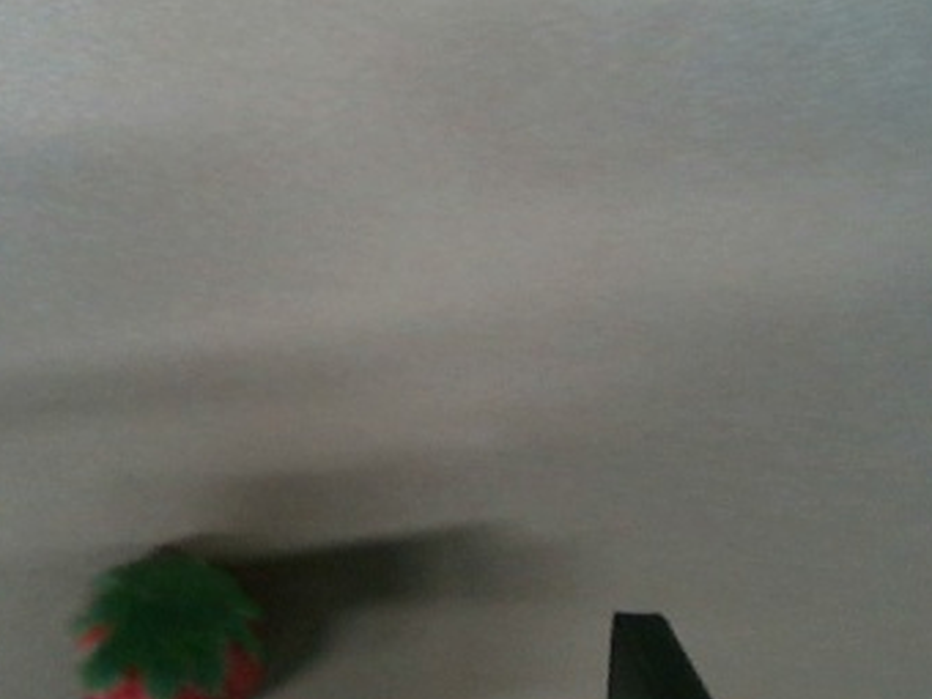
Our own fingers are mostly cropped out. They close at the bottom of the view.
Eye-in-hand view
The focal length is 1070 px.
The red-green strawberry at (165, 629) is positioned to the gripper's left.
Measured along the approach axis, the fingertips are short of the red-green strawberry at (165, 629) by 0.01 meters.
